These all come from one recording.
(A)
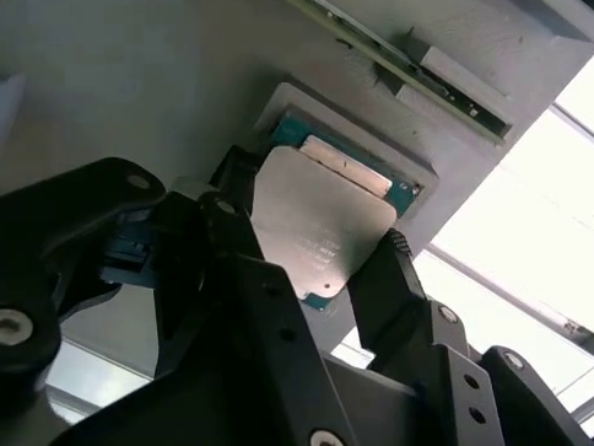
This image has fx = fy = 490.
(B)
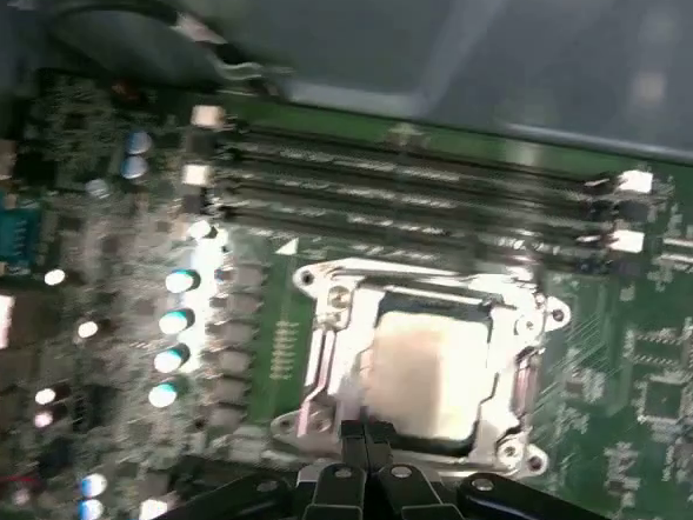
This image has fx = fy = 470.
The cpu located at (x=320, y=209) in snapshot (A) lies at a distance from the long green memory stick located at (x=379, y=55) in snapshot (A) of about 2 inches.
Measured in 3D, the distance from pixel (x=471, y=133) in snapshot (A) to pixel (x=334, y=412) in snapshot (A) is 4 inches.
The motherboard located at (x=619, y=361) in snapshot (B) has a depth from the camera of 7 inches.
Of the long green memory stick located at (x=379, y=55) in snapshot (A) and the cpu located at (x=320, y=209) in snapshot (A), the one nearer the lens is the long green memory stick.
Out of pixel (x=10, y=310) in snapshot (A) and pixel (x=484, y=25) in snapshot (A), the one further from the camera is pixel (x=484, y=25) in snapshot (A).
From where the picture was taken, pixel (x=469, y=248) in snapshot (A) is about 7 inches away.
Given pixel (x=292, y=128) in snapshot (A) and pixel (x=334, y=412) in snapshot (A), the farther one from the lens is pixel (x=292, y=128) in snapshot (A).
